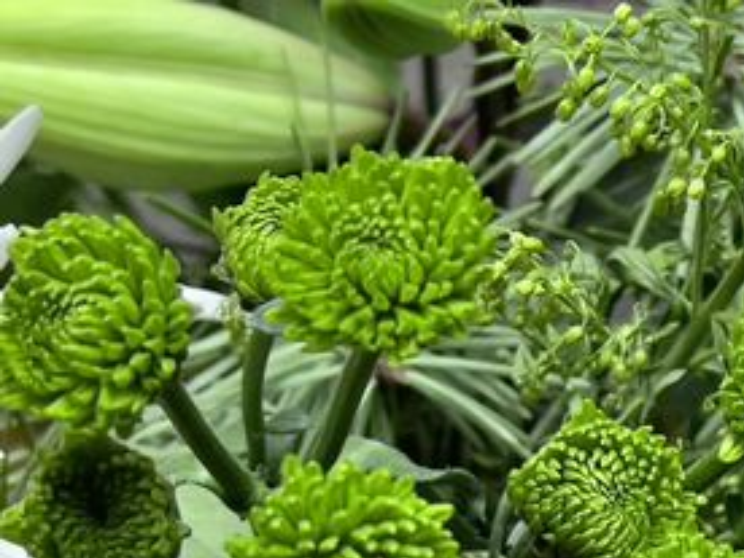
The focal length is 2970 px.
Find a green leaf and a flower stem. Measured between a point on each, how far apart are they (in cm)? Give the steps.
Green leaf: at (206, 535), depth ≈ 48.8 cm
Flower stem: at (254, 394), depth ≈ 49.2 cm
Offset across the image ≈ 2.4 cm
Depth offset = 49.2 − 48.8 = 0.4 cm
Total distance = √(offset across the image² + depth offset²) = √(2.4² + 0.4²) = 2.4 cm
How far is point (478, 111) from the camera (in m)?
0.730
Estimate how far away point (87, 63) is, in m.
0.622
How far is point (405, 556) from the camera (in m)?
0.422
